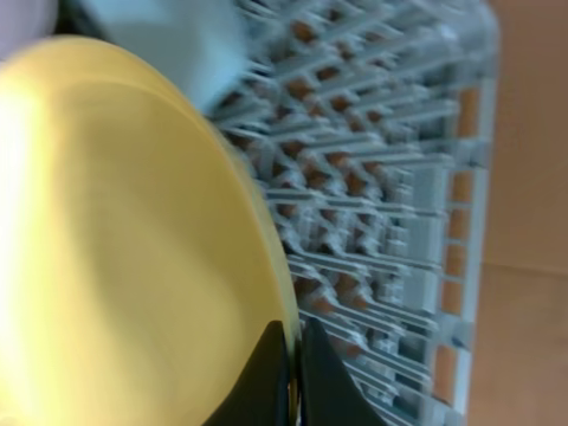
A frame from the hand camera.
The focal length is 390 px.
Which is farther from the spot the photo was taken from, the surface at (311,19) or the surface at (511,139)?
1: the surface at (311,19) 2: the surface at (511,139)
2
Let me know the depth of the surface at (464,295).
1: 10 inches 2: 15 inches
2
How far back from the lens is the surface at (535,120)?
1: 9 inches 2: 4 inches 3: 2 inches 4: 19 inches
4
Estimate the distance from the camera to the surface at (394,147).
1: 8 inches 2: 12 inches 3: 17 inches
3
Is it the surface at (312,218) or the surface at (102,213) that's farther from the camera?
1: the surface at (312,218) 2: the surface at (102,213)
1
